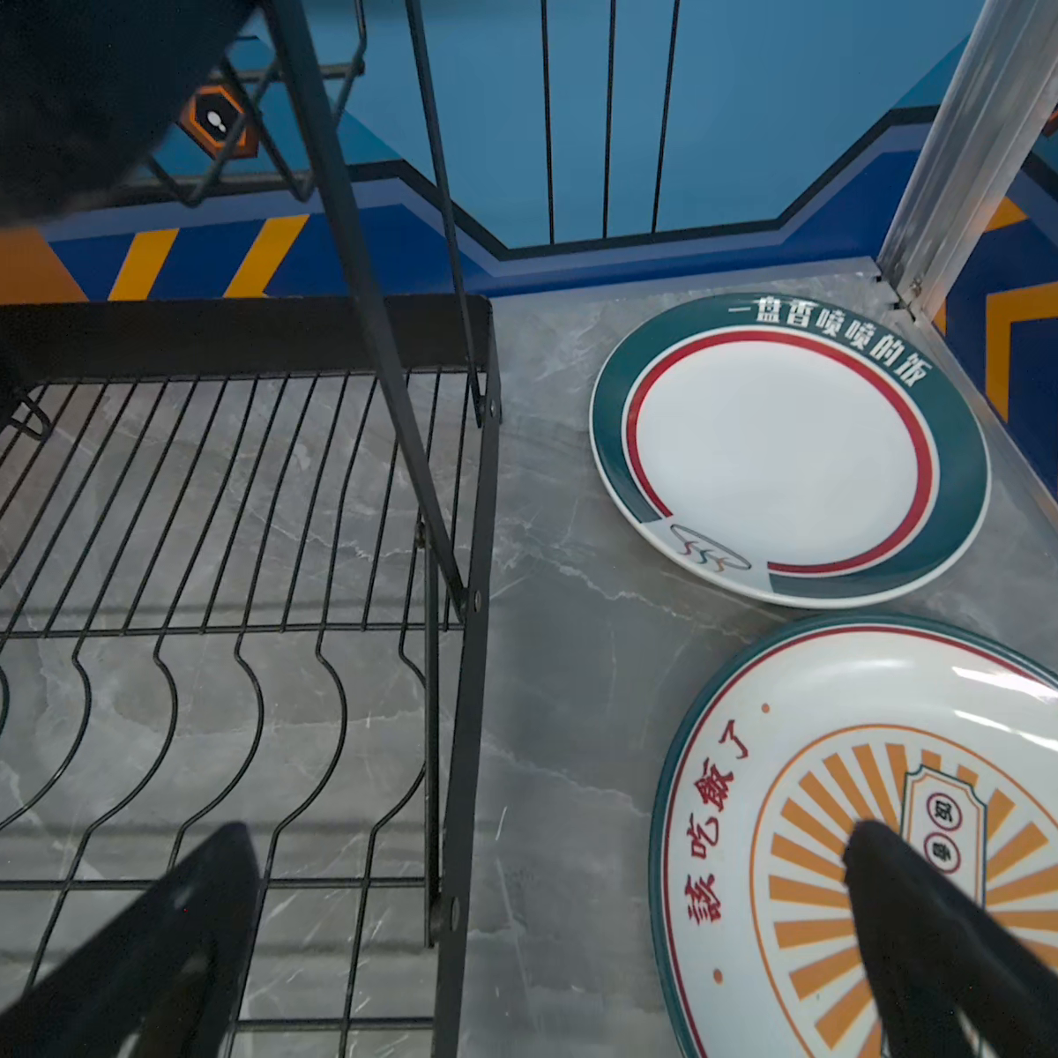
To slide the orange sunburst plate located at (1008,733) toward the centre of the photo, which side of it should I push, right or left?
right
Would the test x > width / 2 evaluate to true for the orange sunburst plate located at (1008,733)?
yes
